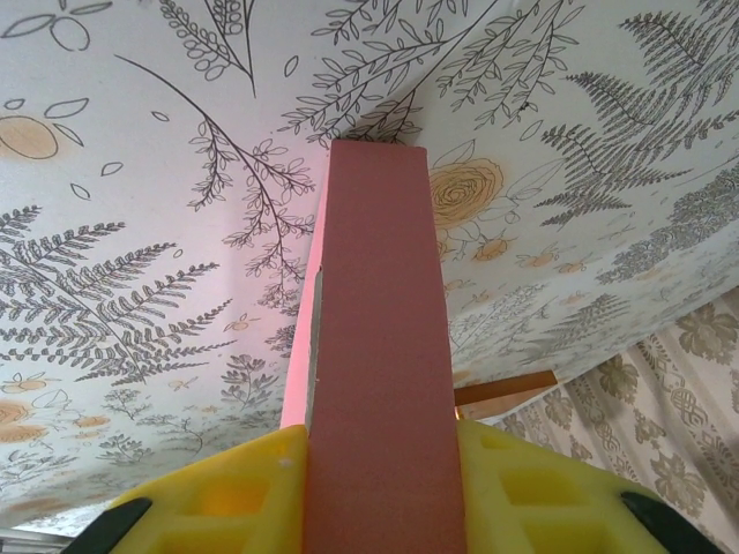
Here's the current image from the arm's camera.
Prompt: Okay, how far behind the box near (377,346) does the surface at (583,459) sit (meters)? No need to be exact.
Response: 0.58 metres

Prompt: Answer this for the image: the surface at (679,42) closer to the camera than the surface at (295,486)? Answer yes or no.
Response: No

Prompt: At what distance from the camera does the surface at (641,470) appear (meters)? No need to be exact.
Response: 0.58 metres

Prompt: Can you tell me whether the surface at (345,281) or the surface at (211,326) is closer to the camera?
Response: The surface at (345,281)

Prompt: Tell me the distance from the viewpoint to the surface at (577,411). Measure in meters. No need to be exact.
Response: 0.67 metres

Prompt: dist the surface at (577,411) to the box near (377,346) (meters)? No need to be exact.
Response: 0.68 metres

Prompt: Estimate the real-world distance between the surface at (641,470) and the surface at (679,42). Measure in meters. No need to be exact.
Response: 0.60 metres

